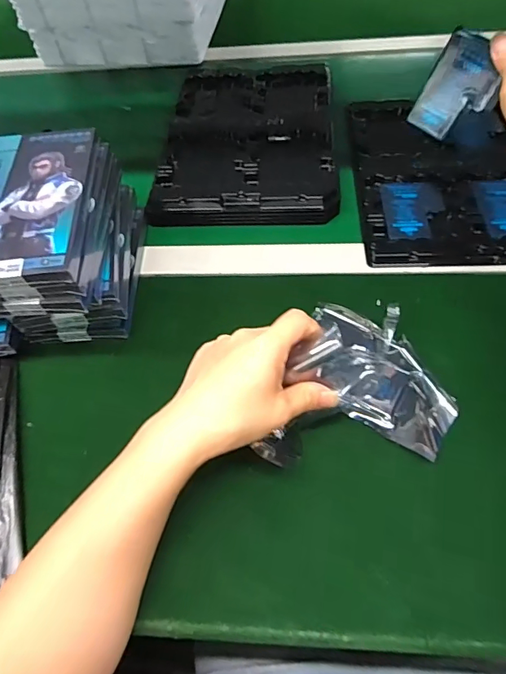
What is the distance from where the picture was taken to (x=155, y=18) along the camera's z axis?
647mm

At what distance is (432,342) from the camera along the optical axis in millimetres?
416

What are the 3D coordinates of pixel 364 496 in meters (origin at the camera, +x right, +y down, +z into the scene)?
(0.083, 0.117, 0.348)

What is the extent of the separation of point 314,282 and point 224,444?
22.2cm

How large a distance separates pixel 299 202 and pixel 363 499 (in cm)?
30.2

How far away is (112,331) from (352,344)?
22.5 cm

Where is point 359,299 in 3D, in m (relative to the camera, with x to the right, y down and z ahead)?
(0.105, -0.039, 0.441)

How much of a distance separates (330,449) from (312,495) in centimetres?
3.8

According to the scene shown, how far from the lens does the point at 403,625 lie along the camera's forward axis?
0.31m

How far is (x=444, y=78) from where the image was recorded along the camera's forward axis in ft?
1.32

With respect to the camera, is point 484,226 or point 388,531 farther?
point 484,226

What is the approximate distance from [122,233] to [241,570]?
31.4 centimetres

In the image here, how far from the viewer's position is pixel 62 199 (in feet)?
1.15

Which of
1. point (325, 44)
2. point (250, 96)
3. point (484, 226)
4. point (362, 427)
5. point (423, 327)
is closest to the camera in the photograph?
point (362, 427)

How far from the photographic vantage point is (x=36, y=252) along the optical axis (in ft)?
1.06

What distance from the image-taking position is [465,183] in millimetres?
505

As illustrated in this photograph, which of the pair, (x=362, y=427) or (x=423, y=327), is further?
(x=423, y=327)

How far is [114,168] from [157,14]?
0.40 metres

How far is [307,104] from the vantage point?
62.2cm

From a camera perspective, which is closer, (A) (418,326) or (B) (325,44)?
(A) (418,326)

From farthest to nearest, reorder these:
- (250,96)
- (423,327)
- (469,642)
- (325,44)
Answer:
(325,44) → (250,96) → (423,327) → (469,642)

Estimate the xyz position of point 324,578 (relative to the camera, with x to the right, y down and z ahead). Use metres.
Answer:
(0.050, 0.164, 0.325)

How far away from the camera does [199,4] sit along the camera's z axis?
0.64 meters
